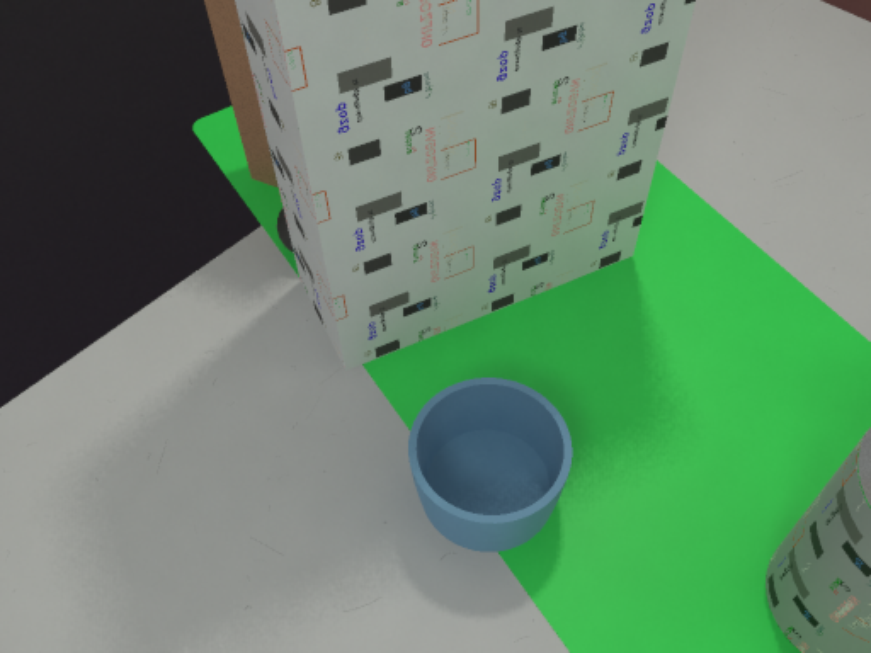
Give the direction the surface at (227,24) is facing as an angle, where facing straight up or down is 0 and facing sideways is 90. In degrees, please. 90
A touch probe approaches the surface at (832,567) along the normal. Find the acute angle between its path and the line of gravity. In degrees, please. 90
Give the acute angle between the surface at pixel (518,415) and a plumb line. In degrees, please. 5
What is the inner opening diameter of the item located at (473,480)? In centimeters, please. 6.7
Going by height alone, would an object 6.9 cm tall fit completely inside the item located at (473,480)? nope
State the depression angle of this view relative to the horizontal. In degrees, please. 54
